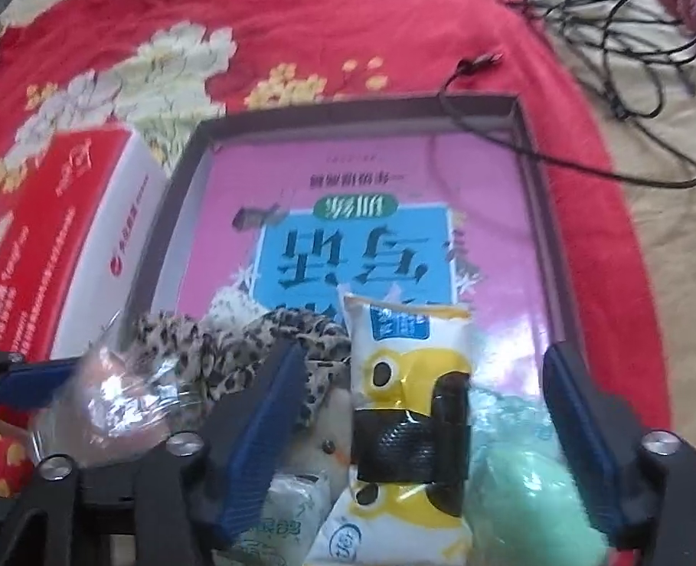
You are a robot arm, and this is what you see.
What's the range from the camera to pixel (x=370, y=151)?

30.4 centimeters

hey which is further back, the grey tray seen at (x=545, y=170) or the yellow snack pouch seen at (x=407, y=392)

the grey tray

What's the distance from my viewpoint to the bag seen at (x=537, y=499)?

13.4 centimeters

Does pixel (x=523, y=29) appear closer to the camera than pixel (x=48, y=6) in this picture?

yep

